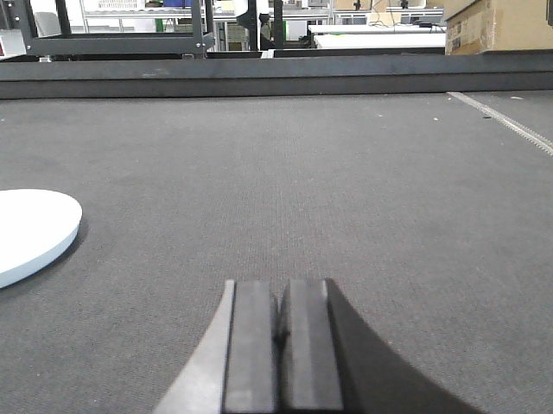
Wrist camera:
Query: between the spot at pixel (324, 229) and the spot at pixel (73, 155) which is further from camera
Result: the spot at pixel (73, 155)
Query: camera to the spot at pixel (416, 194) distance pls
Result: ~49.4 cm
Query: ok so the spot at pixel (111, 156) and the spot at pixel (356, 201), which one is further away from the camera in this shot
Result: the spot at pixel (111, 156)
